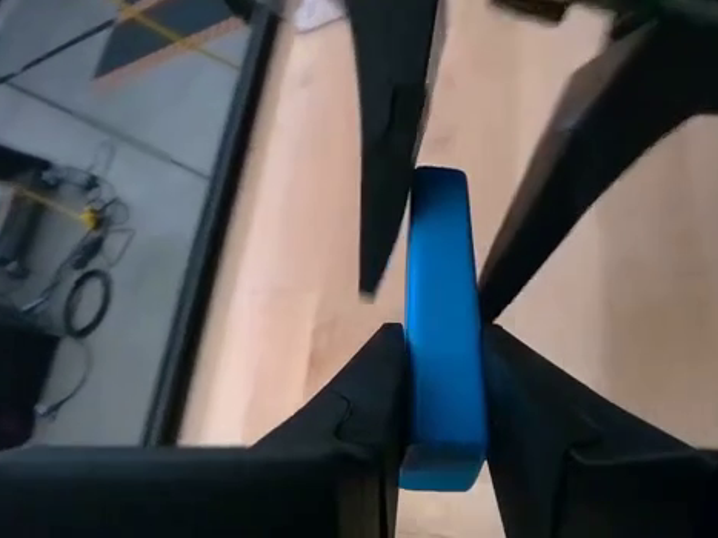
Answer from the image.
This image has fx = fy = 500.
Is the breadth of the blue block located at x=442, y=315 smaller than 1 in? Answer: yes
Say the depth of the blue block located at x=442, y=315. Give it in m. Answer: 0.096 m
